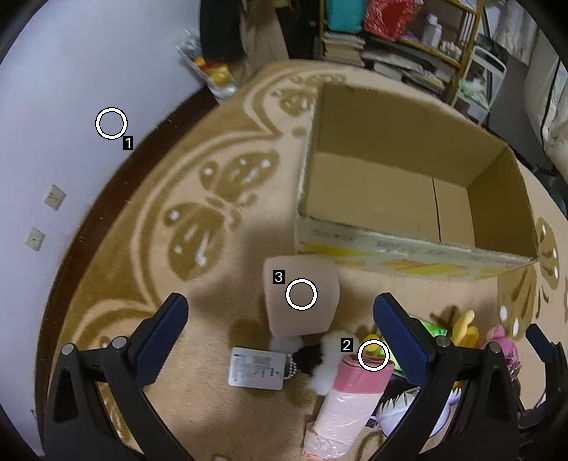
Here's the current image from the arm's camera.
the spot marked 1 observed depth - 64.5 centimetres
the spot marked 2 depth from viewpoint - 15.7 centimetres
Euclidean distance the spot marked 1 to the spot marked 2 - 111.1 centimetres
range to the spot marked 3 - 14.2 centimetres
